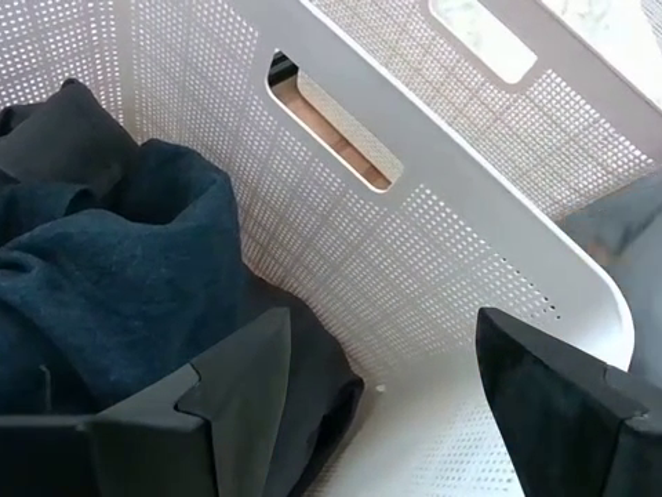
depth of the spot at column 534, row 347: 8 cm
depth of the spot at column 305, row 267: 29 cm
depth of the spot at column 224, row 163: 28 cm
depth of the spot at column 422, row 122: 18 cm
depth of the spot at column 322, row 405: 27 cm
depth of the spot at column 600, row 369: 7 cm
